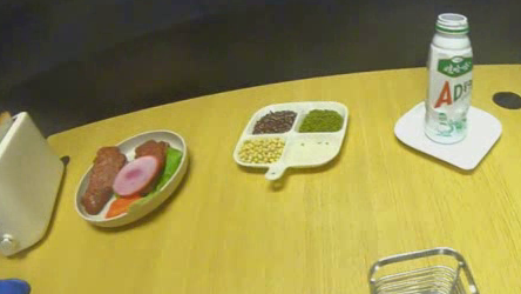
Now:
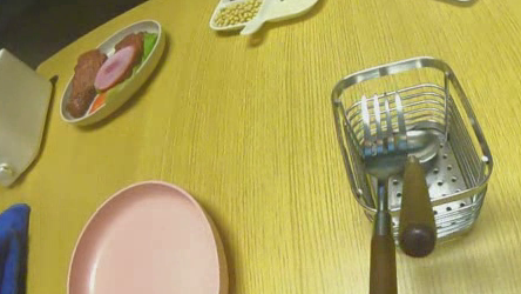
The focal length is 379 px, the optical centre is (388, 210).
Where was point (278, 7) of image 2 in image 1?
[300, 153]
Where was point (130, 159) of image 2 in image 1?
[148, 274]
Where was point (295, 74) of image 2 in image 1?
[313, 227]
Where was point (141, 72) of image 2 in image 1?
[164, 190]
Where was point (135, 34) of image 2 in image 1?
[157, 143]
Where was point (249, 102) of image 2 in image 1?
[270, 247]
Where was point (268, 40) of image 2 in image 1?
[289, 186]
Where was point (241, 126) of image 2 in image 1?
[262, 268]
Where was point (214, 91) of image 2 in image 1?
[235, 227]
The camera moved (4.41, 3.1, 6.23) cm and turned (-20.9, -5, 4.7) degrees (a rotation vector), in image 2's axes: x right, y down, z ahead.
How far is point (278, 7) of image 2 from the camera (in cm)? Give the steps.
In image 1: (300, 153)
Lens distortion: too large to triangulate
Depth by eye ≈ 40.2 cm
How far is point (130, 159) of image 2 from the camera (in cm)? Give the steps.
In image 1: (148, 274)
Lens distortion: too large to triangulate
Depth by eye ≈ 36.3 cm
